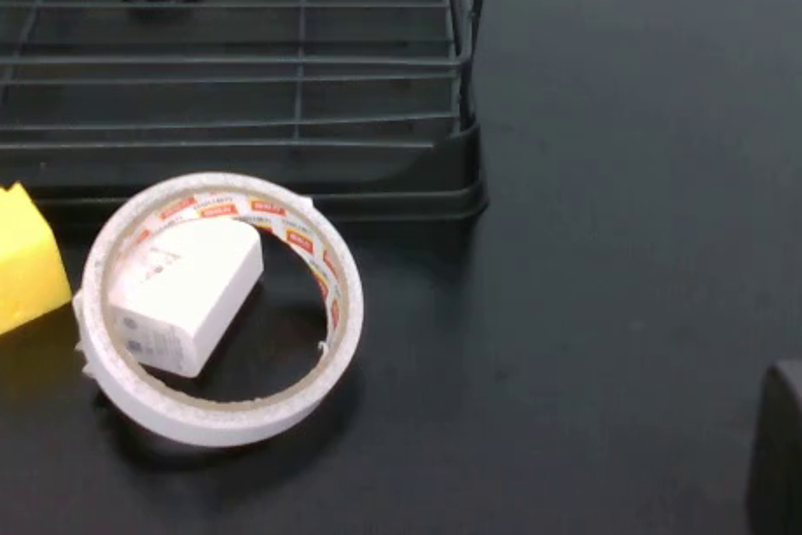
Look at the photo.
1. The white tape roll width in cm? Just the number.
9.6
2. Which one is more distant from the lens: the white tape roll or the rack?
rack
